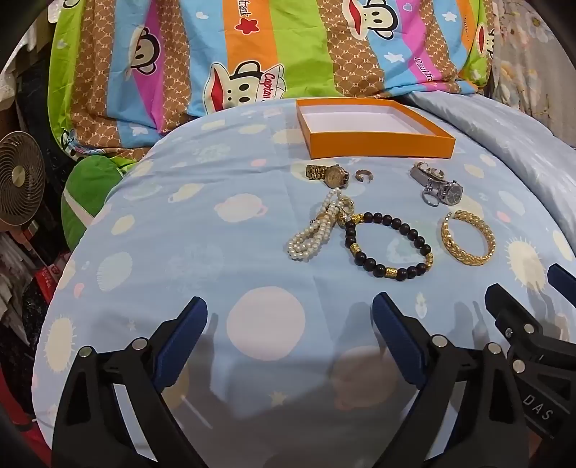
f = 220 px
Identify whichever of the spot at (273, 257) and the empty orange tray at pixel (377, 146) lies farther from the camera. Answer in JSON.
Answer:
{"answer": "empty orange tray at pixel (377, 146)"}
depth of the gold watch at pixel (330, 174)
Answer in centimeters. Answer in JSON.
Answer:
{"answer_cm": 21.0}
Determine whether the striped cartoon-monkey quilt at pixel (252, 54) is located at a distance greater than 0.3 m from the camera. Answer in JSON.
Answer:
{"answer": true}
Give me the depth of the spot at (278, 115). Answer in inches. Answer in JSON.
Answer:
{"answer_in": 15.0}
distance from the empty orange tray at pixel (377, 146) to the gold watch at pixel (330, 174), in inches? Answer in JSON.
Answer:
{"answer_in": 3.4}
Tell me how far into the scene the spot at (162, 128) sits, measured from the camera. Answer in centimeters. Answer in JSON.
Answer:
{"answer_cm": 50.2}
